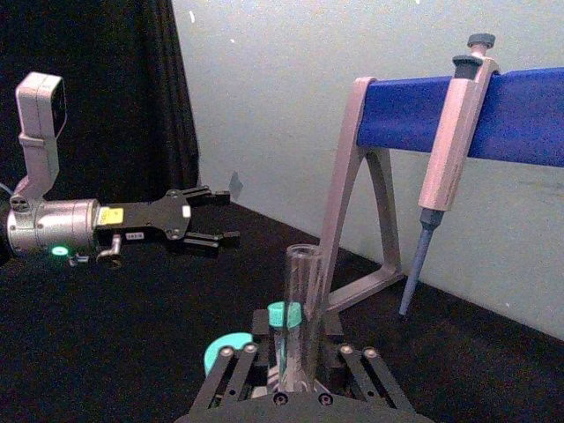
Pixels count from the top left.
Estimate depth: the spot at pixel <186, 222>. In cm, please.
38 centimetres
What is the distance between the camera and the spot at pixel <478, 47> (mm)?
259 millimetres
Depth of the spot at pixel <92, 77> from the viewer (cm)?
85 centimetres
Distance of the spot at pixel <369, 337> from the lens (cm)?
38 centimetres
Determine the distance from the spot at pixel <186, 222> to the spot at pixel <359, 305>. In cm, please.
24 centimetres
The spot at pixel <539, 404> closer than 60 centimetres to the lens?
Yes
